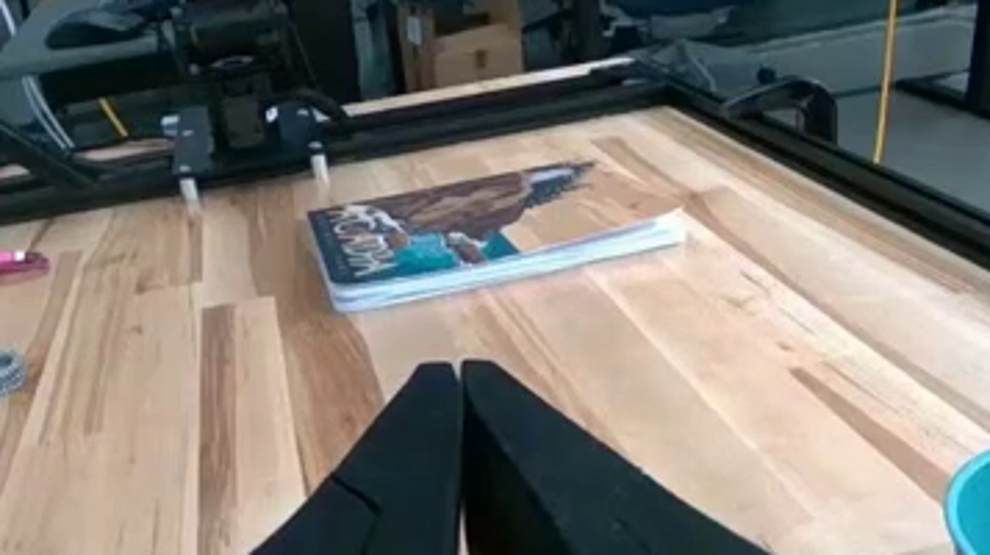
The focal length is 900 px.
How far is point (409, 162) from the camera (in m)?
0.73
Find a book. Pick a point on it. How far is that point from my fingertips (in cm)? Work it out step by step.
Where the fingertips would meet: at (468, 394), depth: about 10.9 cm
Book: at (447, 240), depth: about 56.0 cm
Forward = object depth - fingertip depth = 56.0 - 10.9 = 45.1 cm
Right of the fingertips: about 3.1 cm
Down from the fingertips: about -1.9 cm
Straight-line distance = sqrt(forward^2 + right^2 + down^2) = sqrt(45.1^2 + 3.1^2 + (-1.9)^2) = 45.2 cm
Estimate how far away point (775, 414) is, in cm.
37.7
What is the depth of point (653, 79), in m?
0.79
